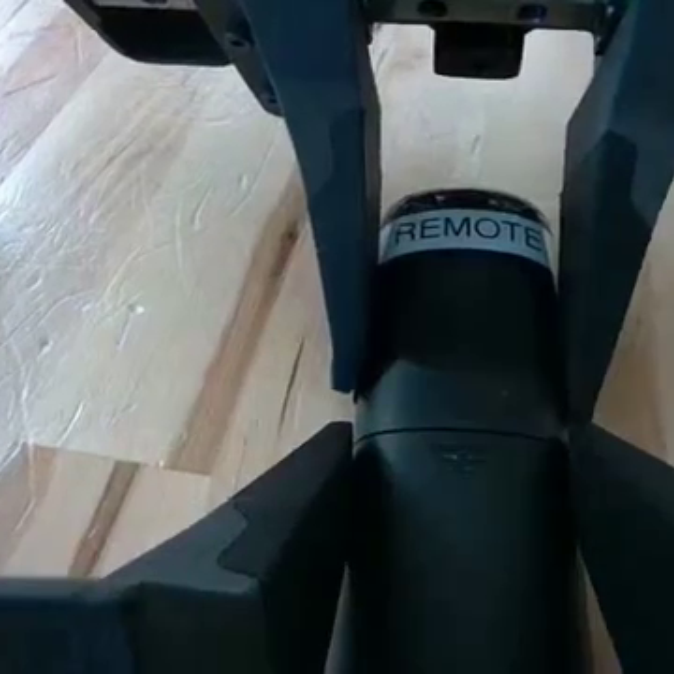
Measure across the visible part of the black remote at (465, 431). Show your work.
Actual span ~ 3.6 cm
Opposite edges: (354, 431), (562, 431)
Span in the image = 562 - 354 = 208 px
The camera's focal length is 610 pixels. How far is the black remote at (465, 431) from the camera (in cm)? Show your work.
Distance from the camera = focal length * actual span / span in the image = 610 * 3.6 / 208 = 10.6 cm
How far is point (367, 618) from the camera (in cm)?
9.0
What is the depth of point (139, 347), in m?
0.131
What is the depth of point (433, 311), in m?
0.112
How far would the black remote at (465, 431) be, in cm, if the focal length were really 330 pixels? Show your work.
Distance from the camera = focal length * actual span / span in the image = 330 * 3.6 / 208 = 5.7 cm
